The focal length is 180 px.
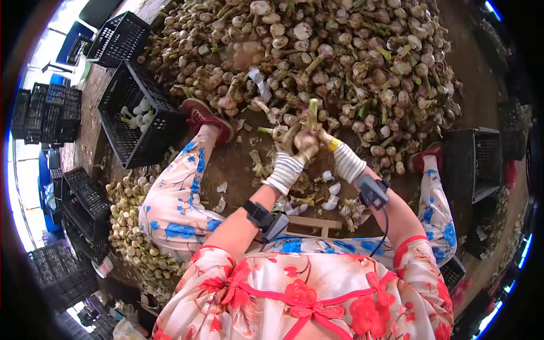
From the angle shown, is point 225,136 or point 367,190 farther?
point 225,136

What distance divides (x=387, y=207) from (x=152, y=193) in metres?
0.502

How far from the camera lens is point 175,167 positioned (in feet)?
1.358

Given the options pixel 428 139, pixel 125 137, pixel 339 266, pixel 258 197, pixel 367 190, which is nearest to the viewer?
pixel 339 266

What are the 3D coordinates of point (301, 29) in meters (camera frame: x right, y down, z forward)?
(0.080, -0.399, 0.403)

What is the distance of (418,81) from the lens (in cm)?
33.7

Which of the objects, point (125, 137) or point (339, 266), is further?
point (125, 137)

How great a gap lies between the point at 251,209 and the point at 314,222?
14.53 inches

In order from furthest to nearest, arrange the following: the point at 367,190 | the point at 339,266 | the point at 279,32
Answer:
the point at 279,32
the point at 367,190
the point at 339,266

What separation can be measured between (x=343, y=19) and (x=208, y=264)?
70.7cm

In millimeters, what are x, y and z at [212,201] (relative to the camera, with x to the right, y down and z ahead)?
(-253, 155, 661)

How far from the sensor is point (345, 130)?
585 mm

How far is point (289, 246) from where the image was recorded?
0.325 meters

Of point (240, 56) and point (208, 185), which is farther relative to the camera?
point (208, 185)

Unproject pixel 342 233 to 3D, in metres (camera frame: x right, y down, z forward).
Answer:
(0.258, 0.265, 0.590)

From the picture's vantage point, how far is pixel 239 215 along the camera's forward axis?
12.47 inches

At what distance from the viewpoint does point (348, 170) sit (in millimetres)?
343

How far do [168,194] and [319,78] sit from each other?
0.542 m

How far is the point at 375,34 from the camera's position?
1.202ft

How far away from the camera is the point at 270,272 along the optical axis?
194 millimetres

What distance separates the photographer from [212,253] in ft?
0.832

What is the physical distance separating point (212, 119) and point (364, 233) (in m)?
0.687

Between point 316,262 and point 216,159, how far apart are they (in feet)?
1.764
